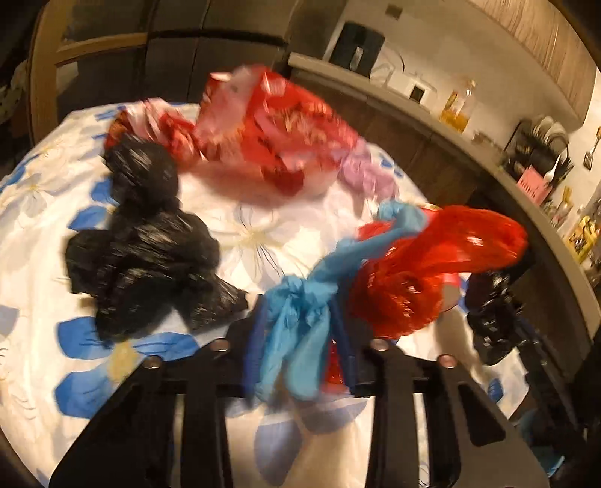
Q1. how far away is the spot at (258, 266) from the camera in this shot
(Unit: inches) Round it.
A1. Depth: 6 in.

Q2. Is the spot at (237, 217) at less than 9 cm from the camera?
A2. no

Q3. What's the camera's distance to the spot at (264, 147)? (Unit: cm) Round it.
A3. Close to 17 cm.

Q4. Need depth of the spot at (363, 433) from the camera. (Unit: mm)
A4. Roughly 105 mm.

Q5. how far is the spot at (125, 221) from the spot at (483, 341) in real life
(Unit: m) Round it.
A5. About 0.25 m apart.

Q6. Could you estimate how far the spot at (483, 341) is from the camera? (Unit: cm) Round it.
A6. The spot at (483, 341) sits about 13 cm away.

